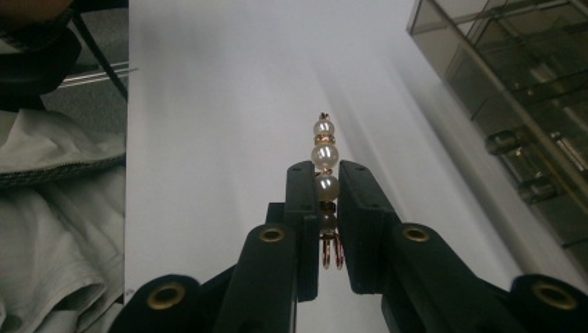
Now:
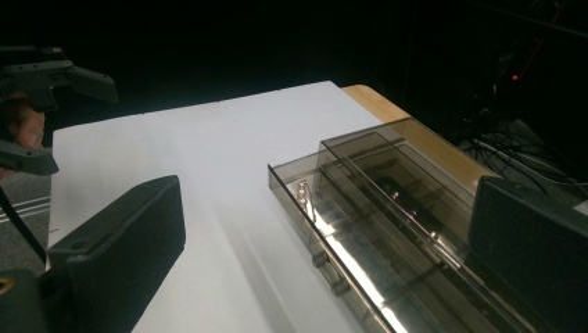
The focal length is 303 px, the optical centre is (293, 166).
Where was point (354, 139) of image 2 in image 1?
out of view
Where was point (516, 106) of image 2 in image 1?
out of view
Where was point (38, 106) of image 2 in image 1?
out of view
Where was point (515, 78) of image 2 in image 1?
out of view
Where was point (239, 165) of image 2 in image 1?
[347, 16]
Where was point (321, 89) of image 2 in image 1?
out of view
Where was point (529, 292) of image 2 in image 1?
on the gripper
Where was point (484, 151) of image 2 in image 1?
out of view
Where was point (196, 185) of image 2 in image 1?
[291, 35]
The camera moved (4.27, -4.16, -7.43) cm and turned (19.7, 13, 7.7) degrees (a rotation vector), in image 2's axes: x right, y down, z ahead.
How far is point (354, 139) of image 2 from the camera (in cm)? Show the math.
Same point in image 1: out of view, so can't triangulate
Depth ≈ 32.0 cm
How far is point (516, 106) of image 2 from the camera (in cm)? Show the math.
Same point in image 1: out of view, so can't triangulate
Depth ≈ 170.3 cm
